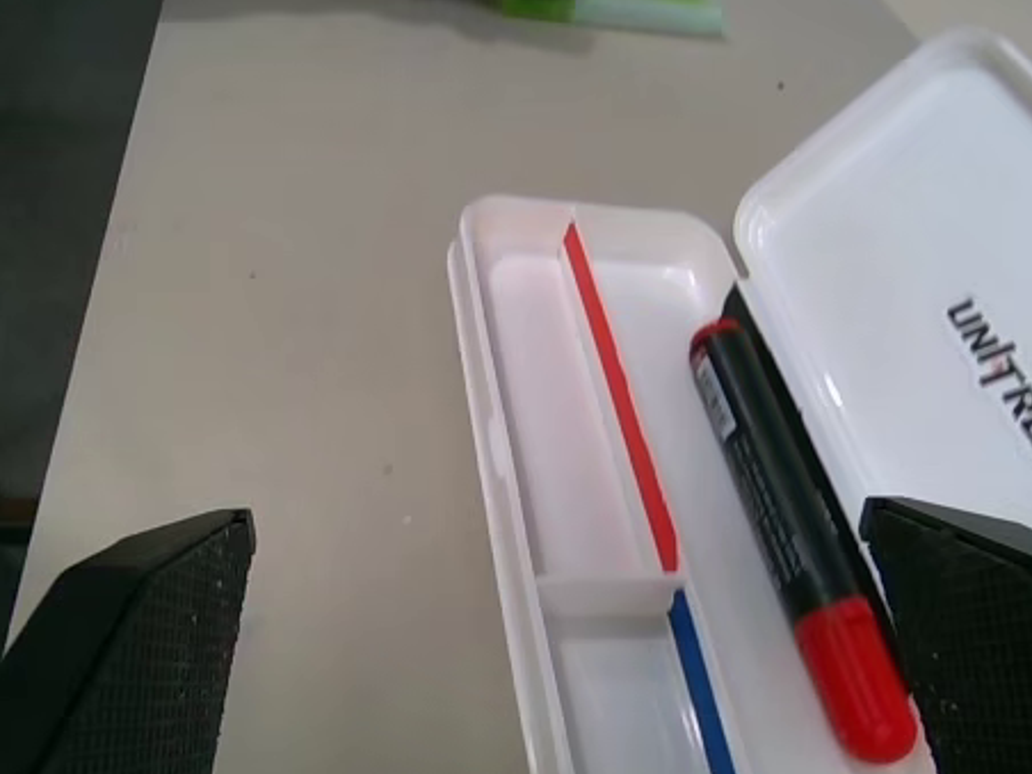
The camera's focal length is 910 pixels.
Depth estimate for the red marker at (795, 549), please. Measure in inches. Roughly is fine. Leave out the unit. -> 9
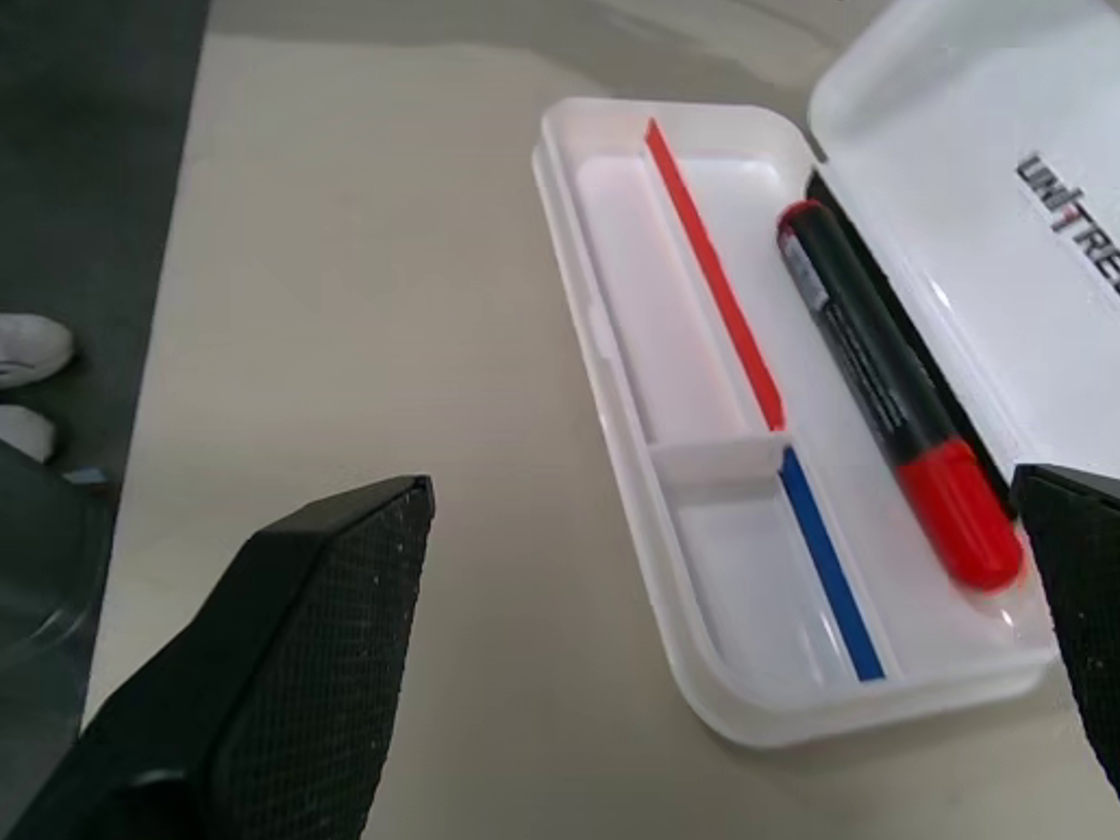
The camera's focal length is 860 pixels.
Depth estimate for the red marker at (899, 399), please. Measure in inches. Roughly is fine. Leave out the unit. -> 9
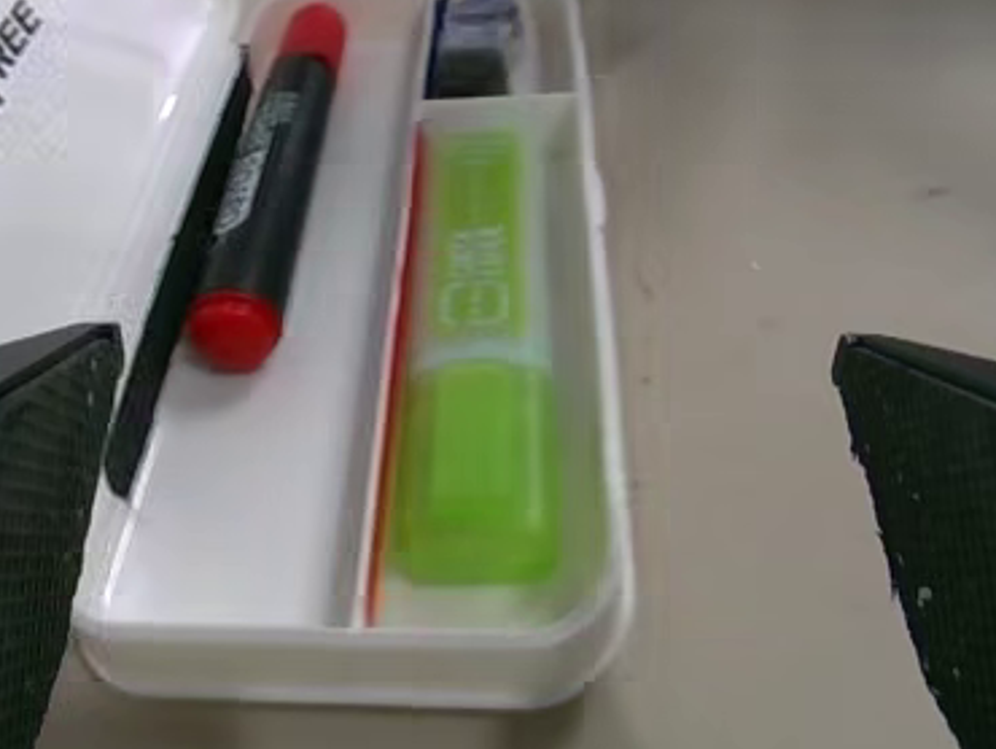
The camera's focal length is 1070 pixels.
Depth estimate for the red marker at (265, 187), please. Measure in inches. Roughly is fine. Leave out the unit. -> 9
